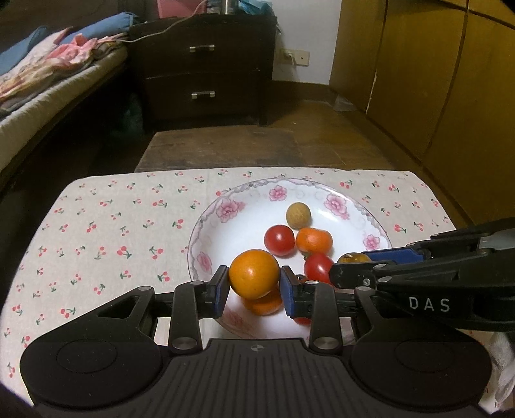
(1) which one is more distant the round orange fruit near <254, 270> or the white floral plate near <235, 222>
Solution: white floral plate
(2) Determine the physical width of the round orange fruit near <254, 270>. Report lengths in cm.
Solution: 3.2
